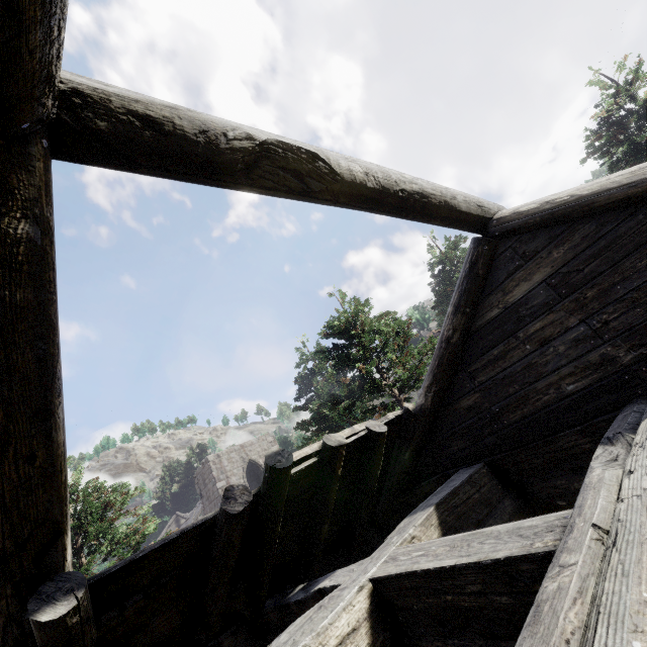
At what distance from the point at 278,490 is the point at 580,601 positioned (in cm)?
246

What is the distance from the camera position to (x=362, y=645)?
2.23 meters

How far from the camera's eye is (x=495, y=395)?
428 cm

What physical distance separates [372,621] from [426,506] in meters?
1.33

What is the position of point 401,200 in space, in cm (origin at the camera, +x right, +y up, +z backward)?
(77, 121, -317)

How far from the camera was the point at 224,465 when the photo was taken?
24938 mm

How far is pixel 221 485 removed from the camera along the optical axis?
2389cm

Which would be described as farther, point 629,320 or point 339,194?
point 629,320

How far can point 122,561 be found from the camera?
2.40 meters

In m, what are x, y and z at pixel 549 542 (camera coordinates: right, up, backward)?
(1.14, -1.11, -1.64)

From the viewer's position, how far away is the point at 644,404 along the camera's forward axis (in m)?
2.99

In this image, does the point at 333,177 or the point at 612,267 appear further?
the point at 612,267

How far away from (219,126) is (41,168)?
99 centimetres

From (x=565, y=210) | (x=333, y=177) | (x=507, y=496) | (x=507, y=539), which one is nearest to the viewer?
(x=507, y=539)

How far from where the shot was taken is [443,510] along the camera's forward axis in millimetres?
3350

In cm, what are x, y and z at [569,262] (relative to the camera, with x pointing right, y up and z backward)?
(278, 69, -365)

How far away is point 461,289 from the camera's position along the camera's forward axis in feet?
14.5

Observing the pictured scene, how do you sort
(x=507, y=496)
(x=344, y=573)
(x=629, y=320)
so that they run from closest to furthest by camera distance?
(x=344, y=573) → (x=629, y=320) → (x=507, y=496)

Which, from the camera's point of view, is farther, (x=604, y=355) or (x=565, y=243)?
(x=565, y=243)

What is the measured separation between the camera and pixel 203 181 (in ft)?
7.21

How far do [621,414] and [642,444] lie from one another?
1.22m

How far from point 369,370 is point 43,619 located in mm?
8931

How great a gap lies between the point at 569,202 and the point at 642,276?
103 cm
